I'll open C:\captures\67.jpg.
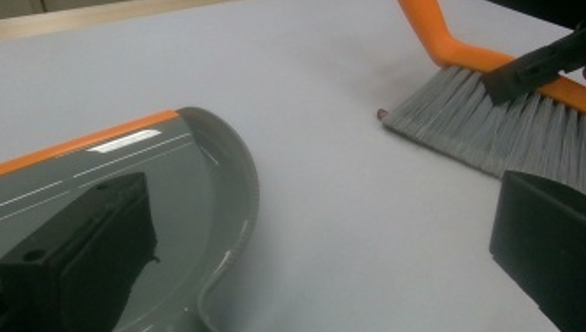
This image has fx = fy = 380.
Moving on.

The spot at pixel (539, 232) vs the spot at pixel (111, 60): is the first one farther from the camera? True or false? false
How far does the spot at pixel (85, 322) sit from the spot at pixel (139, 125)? 0.194 m
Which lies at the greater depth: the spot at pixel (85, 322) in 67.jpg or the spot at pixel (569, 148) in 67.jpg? the spot at pixel (569, 148) in 67.jpg
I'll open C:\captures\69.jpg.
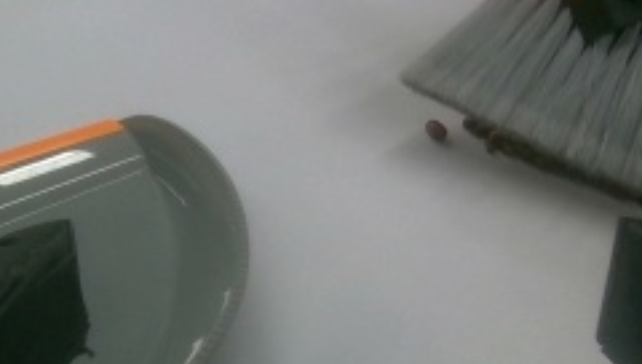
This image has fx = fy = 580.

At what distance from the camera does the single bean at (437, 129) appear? 0.291 m
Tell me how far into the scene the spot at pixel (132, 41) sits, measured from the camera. 0.320 m
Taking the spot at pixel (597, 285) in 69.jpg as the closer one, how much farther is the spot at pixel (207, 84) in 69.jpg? 0.067 m
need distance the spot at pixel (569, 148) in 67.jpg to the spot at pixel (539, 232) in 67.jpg 0.220 m
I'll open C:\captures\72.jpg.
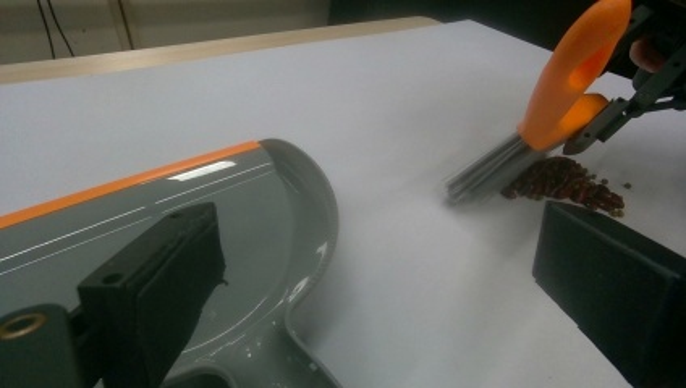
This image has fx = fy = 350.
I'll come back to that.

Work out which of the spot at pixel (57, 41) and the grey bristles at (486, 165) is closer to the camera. the grey bristles at (486, 165)
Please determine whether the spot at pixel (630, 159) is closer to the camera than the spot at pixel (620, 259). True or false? false
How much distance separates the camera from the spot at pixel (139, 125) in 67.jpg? 0.240 m
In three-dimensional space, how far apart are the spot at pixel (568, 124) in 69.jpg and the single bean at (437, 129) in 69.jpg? 0.067 m
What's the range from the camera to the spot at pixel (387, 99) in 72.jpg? 0.348 m
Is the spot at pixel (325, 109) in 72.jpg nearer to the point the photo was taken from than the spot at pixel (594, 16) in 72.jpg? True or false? false
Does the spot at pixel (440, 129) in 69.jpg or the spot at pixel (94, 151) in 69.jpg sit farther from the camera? the spot at pixel (440, 129) in 69.jpg
